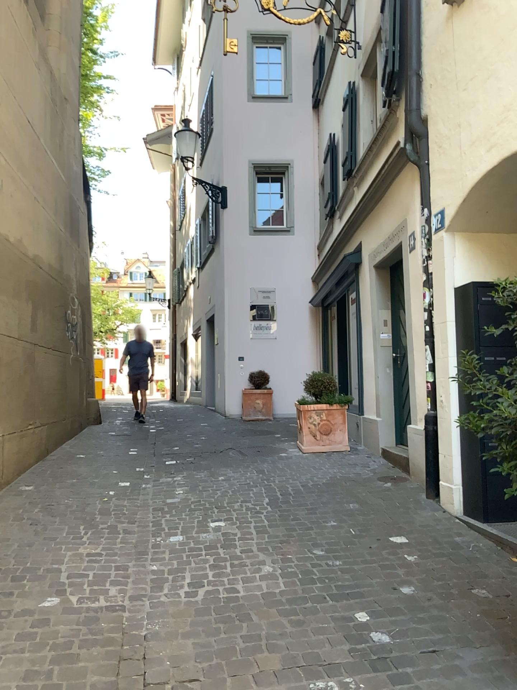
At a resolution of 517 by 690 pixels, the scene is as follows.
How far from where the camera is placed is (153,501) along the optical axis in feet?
15.6

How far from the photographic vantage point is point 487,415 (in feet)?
7.02

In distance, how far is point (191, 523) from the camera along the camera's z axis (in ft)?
13.8

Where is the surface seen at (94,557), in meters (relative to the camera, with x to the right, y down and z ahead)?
(-1.01, 1.31, 3.53)

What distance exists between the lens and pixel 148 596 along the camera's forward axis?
119 inches

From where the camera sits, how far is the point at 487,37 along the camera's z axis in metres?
3.76

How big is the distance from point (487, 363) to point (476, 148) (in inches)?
89.9

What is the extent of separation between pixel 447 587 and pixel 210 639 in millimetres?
1293

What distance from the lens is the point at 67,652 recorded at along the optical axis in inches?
97.5

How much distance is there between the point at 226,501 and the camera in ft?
15.5

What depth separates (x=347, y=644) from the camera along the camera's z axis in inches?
99.0

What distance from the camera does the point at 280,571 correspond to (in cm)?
330

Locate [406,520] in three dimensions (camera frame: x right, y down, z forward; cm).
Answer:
(104, 126, 410)

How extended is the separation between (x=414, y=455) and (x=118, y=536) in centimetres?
254

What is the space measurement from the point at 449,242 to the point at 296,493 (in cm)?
238

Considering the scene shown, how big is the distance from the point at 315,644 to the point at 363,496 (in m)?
2.26

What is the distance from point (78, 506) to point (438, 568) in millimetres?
2780

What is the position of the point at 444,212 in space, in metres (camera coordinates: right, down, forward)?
(1.38, -0.97, 4.33)
